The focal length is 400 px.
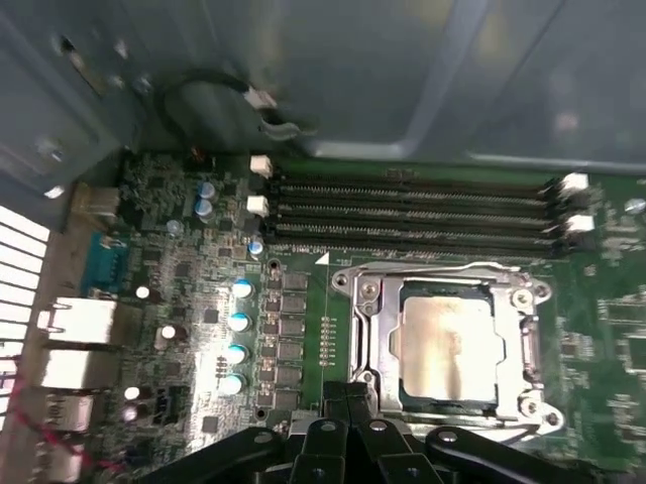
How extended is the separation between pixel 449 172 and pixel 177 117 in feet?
0.433

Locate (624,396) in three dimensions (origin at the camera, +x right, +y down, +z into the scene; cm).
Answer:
(13.4, 6.6, 17.5)

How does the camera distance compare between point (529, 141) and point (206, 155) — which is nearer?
point (529, 141)

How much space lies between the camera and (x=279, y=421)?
170 millimetres

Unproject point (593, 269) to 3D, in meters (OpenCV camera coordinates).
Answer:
(0.130, 0.011, 0.190)

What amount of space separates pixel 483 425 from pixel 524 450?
0.021 meters

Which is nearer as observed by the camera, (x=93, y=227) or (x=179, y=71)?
(x=179, y=71)

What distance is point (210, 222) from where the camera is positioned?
195 millimetres

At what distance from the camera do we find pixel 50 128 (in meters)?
0.126

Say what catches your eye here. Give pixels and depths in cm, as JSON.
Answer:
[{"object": "silvery cpu cover", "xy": [387, 351], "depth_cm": 17.3}, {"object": "grey case wall", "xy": [424, 81], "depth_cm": 15.0}]

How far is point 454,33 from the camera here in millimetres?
127

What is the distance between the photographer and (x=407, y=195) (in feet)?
0.645

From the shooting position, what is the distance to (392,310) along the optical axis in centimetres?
17.8

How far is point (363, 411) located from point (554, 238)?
0.128m

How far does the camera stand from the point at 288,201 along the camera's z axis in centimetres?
19.2

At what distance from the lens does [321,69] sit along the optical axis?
148 millimetres

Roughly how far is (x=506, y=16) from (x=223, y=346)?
16.2 cm

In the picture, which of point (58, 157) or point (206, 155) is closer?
point (58, 157)
